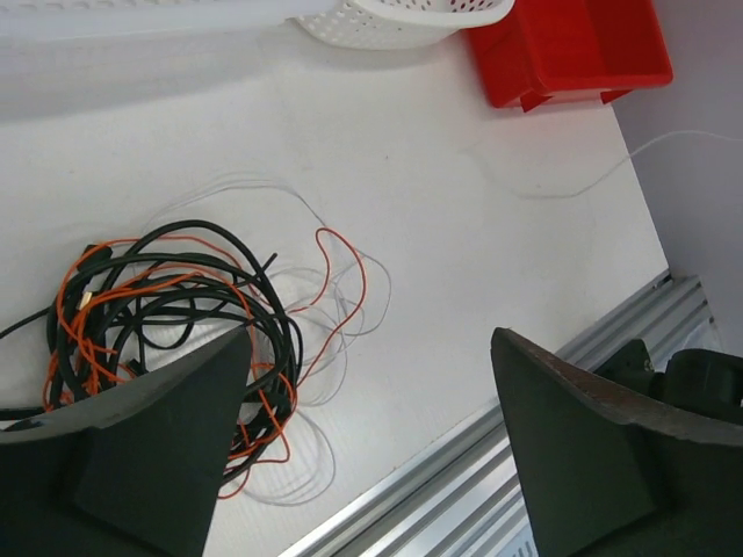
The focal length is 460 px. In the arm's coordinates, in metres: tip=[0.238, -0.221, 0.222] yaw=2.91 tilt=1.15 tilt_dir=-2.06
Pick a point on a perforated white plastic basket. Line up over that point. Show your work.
Perforated white plastic basket: at (360, 23)
Going straight down, the gripper lands at: (228, 358)
Gap right in the picture: about 0.075 m
Gap up in the picture: about 0.268 m
Picture right, in the arm's axes = (cos(yaw), sin(yaw)) = (cos(2.91), sin(2.91)) = (-0.973, 0.230)
Picture up, in the arm's axes = (-sin(yaw), cos(yaw)) = (-0.230, -0.973)
Move = gap right * picture right + gap up * picture up = 0.075 * (-0.973, 0.230) + 0.268 * (-0.230, -0.973) = (-0.135, -0.244) m
Goal = tip + move = (0.238, -0.221) + (-0.135, -0.244) = (0.103, -0.465) m
Distance to move = sqrt((-0.135)^2 + (-0.244)^2) = 0.279 m
Already lined up (within 0.02 m)? 0.279 >= 0.02, so no
